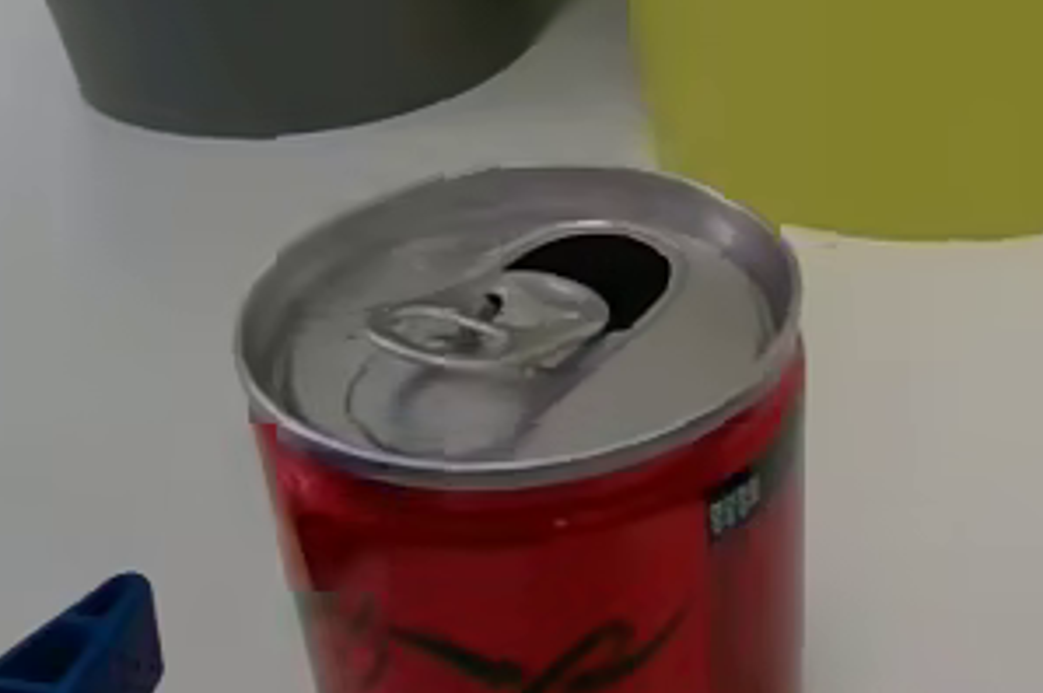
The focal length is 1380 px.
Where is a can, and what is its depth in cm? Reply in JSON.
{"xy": [540, 659], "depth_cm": 11.4}
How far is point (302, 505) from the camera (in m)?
0.115
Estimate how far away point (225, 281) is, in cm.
33.7
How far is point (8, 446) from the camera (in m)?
0.282
